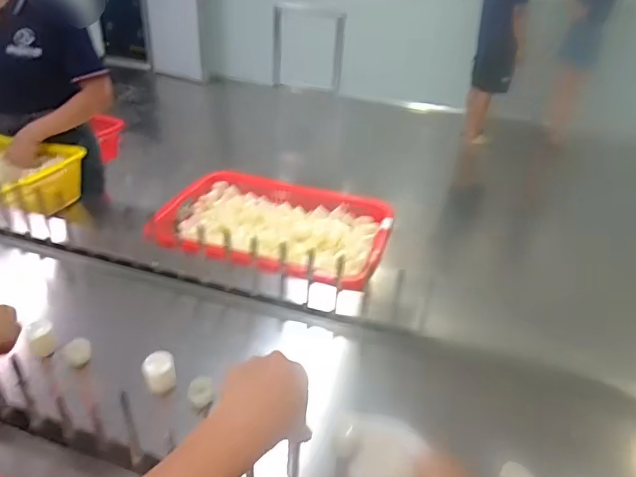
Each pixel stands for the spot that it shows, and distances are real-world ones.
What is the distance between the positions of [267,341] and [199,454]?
0.54m

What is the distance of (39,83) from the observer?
1.52 m

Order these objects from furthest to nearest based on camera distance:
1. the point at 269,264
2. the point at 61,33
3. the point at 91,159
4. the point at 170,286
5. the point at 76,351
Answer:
1. the point at 91,159
2. the point at 61,33
3. the point at 170,286
4. the point at 269,264
5. the point at 76,351

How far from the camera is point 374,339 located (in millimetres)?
854

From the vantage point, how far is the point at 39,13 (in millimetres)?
1410

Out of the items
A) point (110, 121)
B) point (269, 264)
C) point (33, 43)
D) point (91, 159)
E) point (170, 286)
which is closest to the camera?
point (269, 264)

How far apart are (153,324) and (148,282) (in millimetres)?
91

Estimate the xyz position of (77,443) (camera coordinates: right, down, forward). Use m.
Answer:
(-0.334, 0.286, 0.667)

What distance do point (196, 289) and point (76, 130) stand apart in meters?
0.94

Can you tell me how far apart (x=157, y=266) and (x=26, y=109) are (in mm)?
1013

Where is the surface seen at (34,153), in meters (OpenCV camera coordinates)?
(-0.869, -0.260, 1.473)

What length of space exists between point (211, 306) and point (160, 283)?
118 mm

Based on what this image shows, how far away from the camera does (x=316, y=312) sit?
871 millimetres

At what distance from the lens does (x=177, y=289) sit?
0.95m

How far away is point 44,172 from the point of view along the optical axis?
4.305 ft

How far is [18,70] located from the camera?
56.93 inches

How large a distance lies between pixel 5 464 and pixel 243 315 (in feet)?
1.37

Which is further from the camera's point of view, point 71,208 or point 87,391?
point 71,208

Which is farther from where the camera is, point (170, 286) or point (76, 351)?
point (170, 286)

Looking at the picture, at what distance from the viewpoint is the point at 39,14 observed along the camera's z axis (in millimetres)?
1411

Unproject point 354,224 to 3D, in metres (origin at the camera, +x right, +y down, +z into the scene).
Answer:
(0.091, -0.035, 1.199)

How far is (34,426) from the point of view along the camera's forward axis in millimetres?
660
